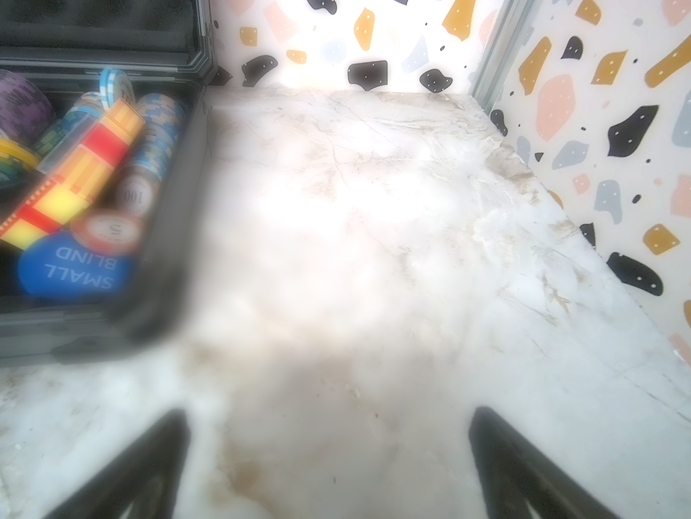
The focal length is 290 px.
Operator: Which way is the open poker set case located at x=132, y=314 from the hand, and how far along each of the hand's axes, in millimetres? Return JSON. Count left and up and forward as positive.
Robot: {"left_mm": 91, "up_mm": 8, "forward_mm": 44}
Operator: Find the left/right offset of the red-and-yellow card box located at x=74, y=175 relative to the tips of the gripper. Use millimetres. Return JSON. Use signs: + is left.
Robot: {"left_mm": 140}
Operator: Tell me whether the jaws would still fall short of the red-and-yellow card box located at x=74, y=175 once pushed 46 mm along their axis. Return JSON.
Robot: {"answer": true}
